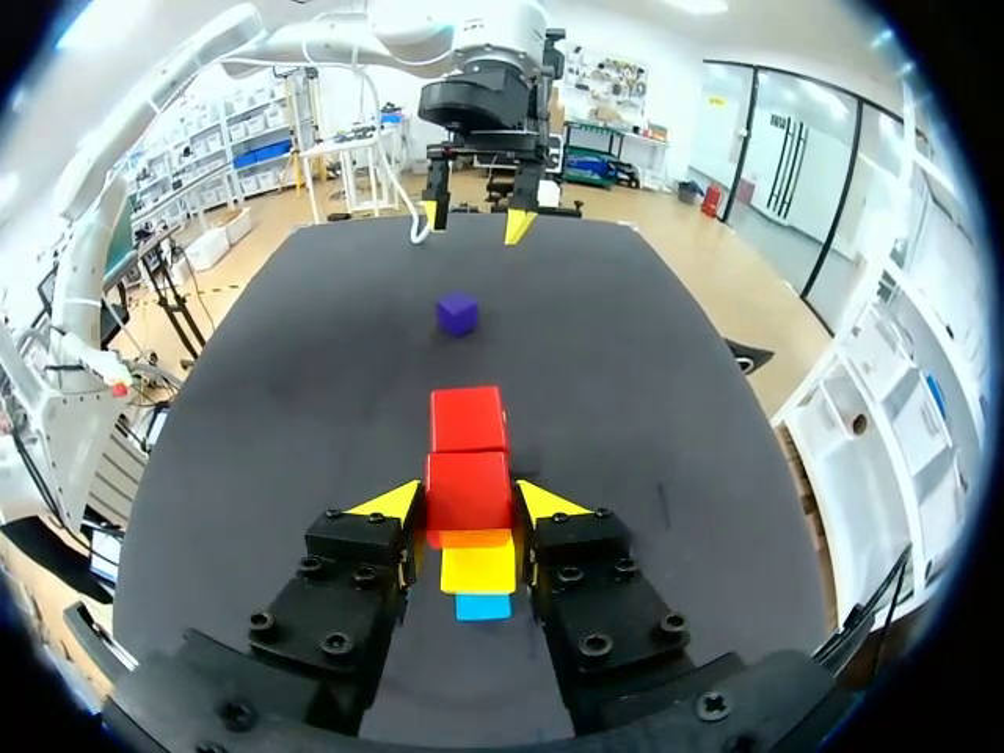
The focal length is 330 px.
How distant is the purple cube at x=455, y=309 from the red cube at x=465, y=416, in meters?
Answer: roughly 0.207 meters
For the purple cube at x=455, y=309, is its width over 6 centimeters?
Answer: no
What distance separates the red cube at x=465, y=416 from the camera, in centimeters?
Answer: Approximately 13.0 centimeters.
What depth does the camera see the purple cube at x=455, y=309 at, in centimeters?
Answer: Approximately 32.2 centimeters.
